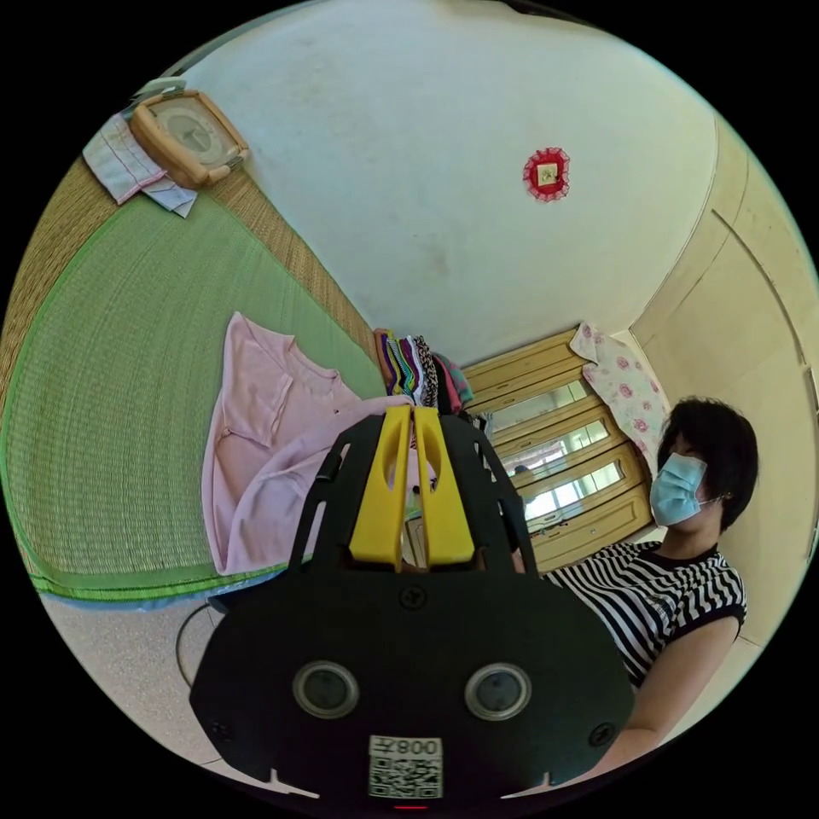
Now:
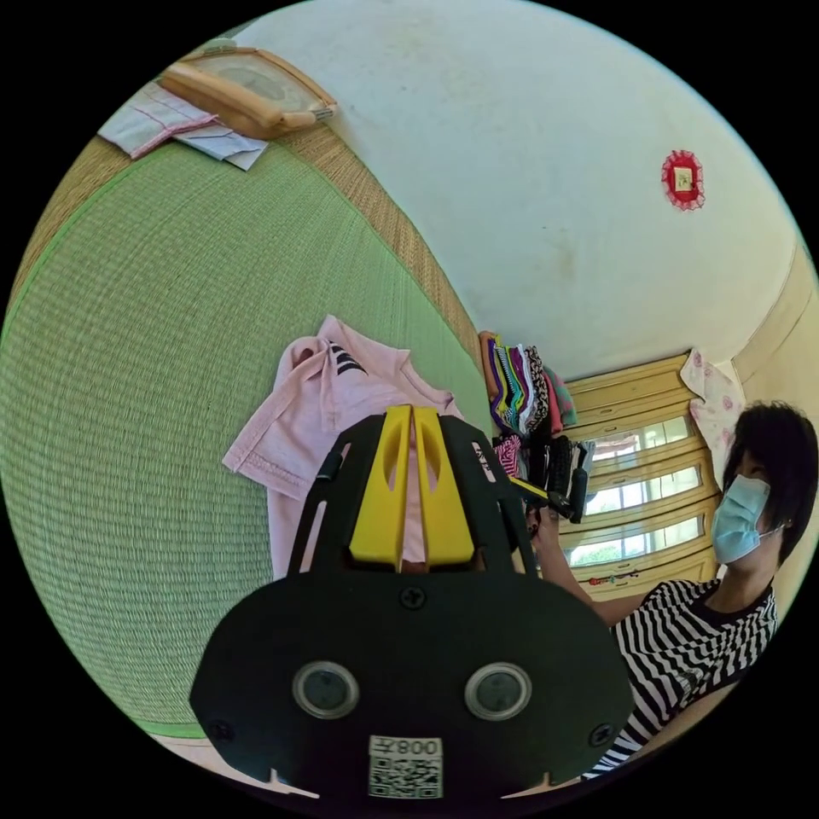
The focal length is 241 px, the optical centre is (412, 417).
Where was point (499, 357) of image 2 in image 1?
[391, 348]
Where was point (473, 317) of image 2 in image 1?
[366, 317]
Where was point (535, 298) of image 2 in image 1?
[417, 294]
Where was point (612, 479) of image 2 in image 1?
[518, 444]
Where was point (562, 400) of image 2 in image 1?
[457, 380]
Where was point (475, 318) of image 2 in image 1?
[367, 317]
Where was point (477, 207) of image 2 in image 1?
[357, 224]
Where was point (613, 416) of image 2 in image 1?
[510, 390]
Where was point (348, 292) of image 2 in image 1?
[249, 298]
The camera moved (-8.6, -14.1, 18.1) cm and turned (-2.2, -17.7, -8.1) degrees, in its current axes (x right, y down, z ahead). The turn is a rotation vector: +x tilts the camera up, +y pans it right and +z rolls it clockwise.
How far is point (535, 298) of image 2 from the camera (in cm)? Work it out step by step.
In image 1: (417, 294)
Lens distortion: too large to triangulate
Depth by eye ≈ 102.6 cm
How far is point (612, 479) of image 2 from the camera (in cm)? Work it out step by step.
In image 1: (518, 444)
Lens distortion: too large to triangulate
Depth by eye ≈ 143.5 cm
